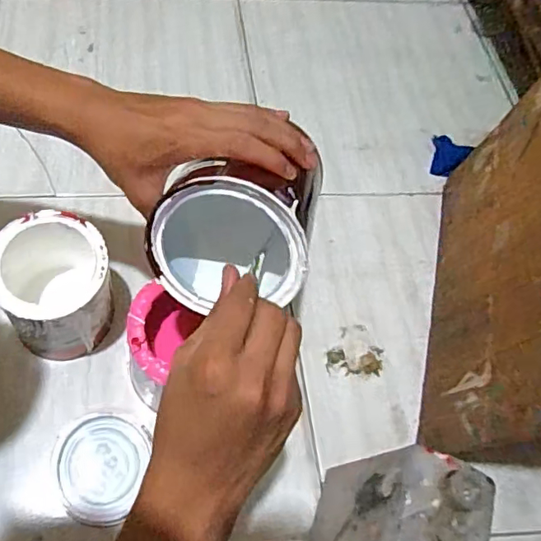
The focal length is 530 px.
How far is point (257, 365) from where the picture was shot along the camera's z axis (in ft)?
0.93

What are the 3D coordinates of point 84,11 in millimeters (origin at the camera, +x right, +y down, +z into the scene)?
(-300, -418, 779)

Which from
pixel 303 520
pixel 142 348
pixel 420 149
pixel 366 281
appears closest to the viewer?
pixel 142 348

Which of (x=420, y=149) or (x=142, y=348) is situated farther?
(x=420, y=149)

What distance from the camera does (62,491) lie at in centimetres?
50.6

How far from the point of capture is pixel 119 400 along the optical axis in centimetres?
54.3

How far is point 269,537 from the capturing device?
0.53m

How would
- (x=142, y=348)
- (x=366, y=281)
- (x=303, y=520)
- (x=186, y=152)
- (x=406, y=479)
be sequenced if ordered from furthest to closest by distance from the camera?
(x=366, y=281) > (x=303, y=520) > (x=142, y=348) > (x=406, y=479) > (x=186, y=152)

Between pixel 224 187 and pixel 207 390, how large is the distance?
127mm

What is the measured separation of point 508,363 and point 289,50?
1.885 feet

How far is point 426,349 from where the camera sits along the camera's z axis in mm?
649

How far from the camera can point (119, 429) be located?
0.54m

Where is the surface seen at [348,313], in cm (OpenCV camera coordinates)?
(8.4, 4.8, 65.7)

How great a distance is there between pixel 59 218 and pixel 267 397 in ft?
1.01

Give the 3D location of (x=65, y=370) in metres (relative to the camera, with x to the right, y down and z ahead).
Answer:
(-0.223, 0.108, 0.547)

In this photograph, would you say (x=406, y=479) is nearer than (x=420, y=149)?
Yes

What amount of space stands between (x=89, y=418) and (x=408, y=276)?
41.5 cm

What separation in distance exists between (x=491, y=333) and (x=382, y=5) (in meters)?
0.65

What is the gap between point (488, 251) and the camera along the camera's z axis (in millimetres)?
593

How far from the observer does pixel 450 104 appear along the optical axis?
860mm

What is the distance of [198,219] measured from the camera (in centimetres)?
55.0

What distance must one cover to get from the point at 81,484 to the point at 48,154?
1.325 feet

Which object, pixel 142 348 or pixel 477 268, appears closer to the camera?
pixel 142 348
